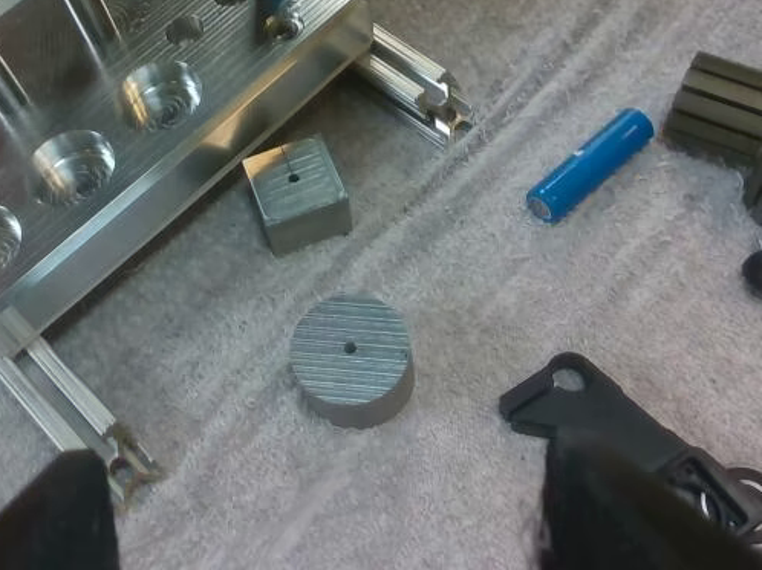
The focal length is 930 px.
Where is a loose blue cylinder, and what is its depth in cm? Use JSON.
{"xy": [589, 164], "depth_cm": 42.2}
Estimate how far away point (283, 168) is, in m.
0.430
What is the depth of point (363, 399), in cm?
36.9
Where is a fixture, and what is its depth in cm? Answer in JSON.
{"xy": [60, 97], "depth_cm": 43.6}
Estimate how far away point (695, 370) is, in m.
0.381
